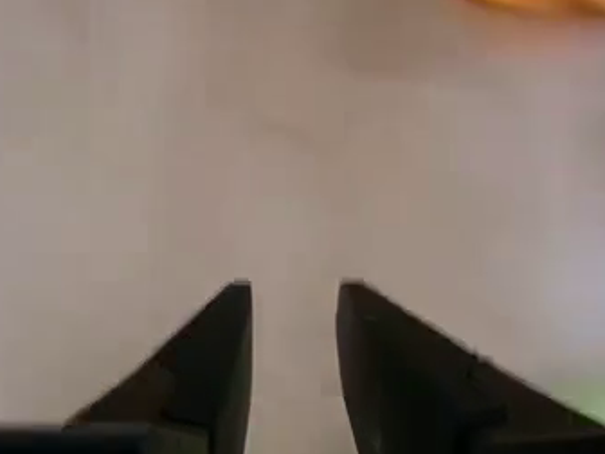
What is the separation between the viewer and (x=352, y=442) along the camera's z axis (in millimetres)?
244

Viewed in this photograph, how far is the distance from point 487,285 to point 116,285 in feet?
0.54

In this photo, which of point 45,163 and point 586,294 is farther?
point 586,294

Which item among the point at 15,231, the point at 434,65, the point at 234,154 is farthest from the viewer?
the point at 434,65

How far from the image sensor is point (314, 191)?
0.26 m

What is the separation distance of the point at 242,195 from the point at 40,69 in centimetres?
10.5

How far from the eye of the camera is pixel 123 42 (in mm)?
255

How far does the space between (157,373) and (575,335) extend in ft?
0.84

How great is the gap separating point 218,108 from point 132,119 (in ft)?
0.13

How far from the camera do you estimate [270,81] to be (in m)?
0.27

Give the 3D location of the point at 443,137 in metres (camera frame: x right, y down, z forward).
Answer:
(0.067, -0.043, 0.287)

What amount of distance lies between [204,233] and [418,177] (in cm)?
10.4

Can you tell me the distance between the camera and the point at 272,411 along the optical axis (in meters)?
0.24

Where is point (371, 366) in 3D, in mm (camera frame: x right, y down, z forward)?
(9, 19, 82)

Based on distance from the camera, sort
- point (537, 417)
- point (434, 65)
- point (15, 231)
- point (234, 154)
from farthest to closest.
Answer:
point (434, 65) → point (234, 154) → point (15, 231) → point (537, 417)

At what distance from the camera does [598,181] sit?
304 mm

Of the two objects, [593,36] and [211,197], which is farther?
[593,36]

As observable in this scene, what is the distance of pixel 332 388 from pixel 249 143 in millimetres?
111

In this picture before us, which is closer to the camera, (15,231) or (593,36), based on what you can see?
(15,231)

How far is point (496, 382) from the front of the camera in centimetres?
6.9

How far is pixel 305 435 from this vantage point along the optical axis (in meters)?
0.24

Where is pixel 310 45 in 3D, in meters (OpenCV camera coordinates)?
(0.003, -0.087, 0.279)

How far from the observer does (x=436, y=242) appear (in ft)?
0.90
